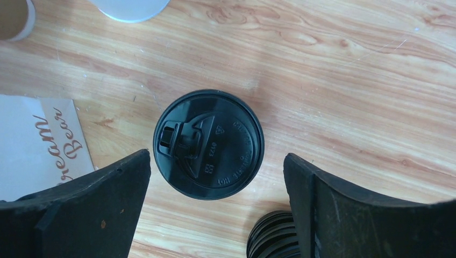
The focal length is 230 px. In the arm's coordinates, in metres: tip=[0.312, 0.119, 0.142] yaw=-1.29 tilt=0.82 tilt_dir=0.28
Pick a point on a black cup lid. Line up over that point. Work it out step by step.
Black cup lid: pixel (208, 135)
Where the gripper would land: (218, 149)
Gap right in the image ≈ -0.007 m
Gap up in the image ≈ 0.010 m
Image right, in the arm's axes = (cos(yaw), sin(yaw)) = (cos(-1.29), sin(-1.29)) = (0.277, -0.961)
Image up, in the arm's axes = (-sin(yaw), cos(yaw)) = (0.961, 0.277)
Move = gap right × image right + gap up × image up = -0.007 × (0.277, -0.961) + 0.010 × (0.961, 0.277) = (0.008, 0.009) m
New position = tip + move = (0.312, 0.119) + (0.008, 0.009) = (0.320, 0.128) m
Distance to move = √(0.008² + 0.009²) = 0.012 m
Lined up to begin with (within 0.02 m)? 0.012 < 0.02, so yes
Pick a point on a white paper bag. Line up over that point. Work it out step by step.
White paper bag: pixel (44, 157)
Where the gripper would land: (218, 149)
Gap right in the image ≈ -0.163 m
Gap up in the image ≈ -0.012 m
Image right, in the arm's axes = (cos(yaw), sin(yaw)) = (cos(-1.29), sin(-1.29)) = (0.277, -0.961)
Image up, in the arm's axes = (-sin(yaw), cos(yaw)) = (0.961, 0.277)
Move = gap right × image right + gap up × image up = -0.163 × (0.277, -0.961) + (-0.012) × (0.961, 0.277) = (-0.057, 0.153) m
New position = tip + move = (0.312, 0.119) + (-0.057, 0.153) = (0.255, 0.272) m
Distance to move = √((-0.057)² + 0.153²) = 0.163 m
Lined up to begin with (within 0.02 m)? 0.163 ≥ 0.02, so no
